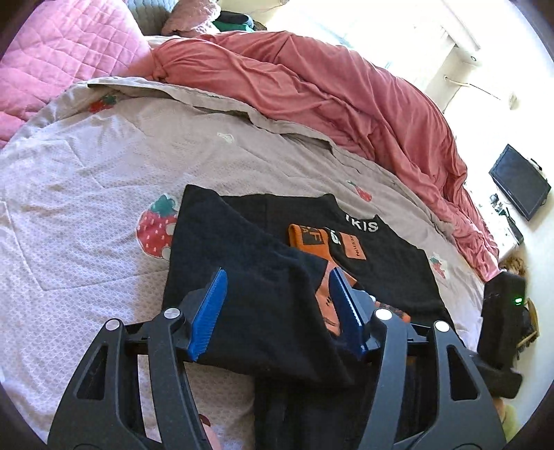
What depth does the camera see the surface at (278, 393) at, in cm? Return JSON. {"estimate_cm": 11.7}
Find the distance between the black sweater at (388, 270) and the camera. (Unit: cm) Return JSON. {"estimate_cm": 29.8}
The rumpled red duvet at (346, 97) to the black sweater at (388, 270), how far, in cm? Return JSON. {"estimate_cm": 47.9}
Is it the case that the surface at (391, 248) lies farther from the camera than the surface at (429, 123)? Return JSON. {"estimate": false}
Which is the closer of the two, the surface at (436, 134) or the rumpled red duvet at (346, 97)? Return JSON. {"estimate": "rumpled red duvet at (346, 97)"}
